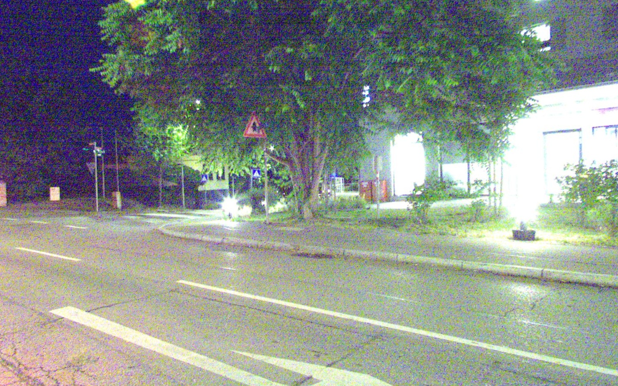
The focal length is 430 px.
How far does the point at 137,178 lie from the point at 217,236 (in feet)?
98.6

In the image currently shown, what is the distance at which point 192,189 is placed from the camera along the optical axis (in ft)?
133

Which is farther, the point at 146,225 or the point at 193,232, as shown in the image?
the point at 146,225

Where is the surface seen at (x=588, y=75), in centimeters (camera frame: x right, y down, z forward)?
(1123, -462, 1834)

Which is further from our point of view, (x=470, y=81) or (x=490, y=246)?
(x=470, y=81)

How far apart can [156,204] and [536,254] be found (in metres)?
34.3

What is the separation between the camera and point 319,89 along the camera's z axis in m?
9.76

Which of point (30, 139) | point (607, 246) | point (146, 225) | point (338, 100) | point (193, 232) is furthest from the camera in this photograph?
point (30, 139)

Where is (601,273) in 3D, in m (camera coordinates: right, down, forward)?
(3.97, 1.06, 6.26)

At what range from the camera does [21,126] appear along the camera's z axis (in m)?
29.9

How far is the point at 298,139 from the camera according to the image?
42.7 ft

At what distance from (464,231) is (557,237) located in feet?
5.79

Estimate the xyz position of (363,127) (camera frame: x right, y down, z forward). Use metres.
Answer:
(1.31, -1.57, 10.74)

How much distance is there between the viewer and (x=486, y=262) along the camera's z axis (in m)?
7.10

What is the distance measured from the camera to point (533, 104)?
12.3 meters

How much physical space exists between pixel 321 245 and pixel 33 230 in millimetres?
10886

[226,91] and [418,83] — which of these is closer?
[418,83]

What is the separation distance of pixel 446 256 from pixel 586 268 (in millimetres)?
1918

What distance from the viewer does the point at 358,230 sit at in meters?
10.8

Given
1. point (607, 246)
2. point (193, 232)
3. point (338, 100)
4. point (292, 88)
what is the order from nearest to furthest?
point (607, 246)
point (292, 88)
point (338, 100)
point (193, 232)

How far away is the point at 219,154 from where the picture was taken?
50.1ft

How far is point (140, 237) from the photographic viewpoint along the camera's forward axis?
1189 centimetres

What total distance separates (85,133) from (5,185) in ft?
20.8
